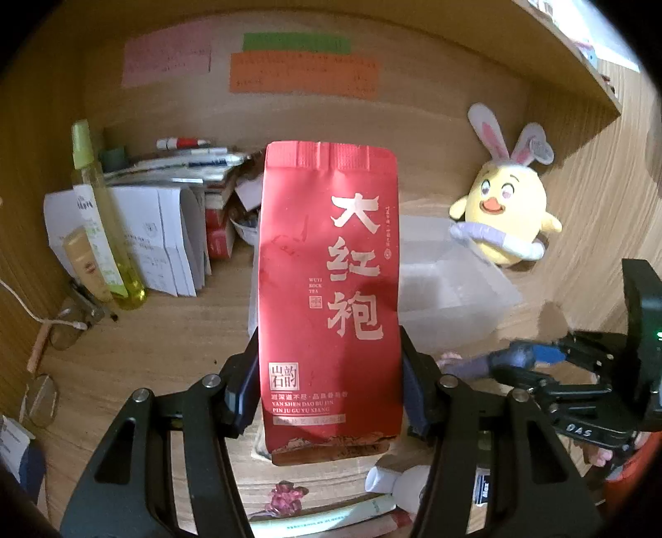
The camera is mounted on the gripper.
What does the red tea pouch measure across? No need to be exact.
About 5 centimeters.
From this vantage point, how far off is the box? No need to be exact.
About 32 centimeters.
